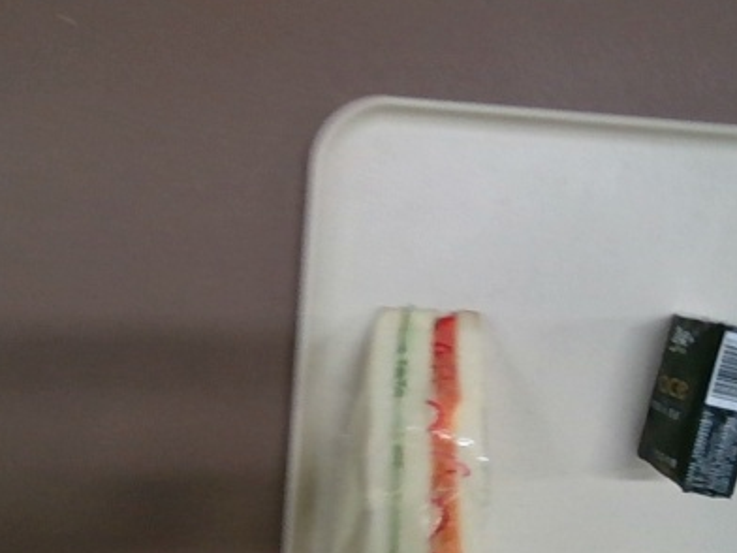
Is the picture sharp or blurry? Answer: It is somewhat blurry and soft.
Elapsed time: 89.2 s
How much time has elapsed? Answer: The elapsed time is 89.2 s.
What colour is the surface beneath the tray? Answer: Greyish brown
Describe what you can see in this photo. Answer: A wrapped sandwich and a small dark box with a barcode sit on a cream tray, which rests on a brown surface.
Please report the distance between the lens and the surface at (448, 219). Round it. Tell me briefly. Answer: About 36cm.
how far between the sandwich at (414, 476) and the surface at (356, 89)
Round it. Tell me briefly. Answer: About 18cm.
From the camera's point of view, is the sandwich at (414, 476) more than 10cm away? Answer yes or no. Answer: Yes
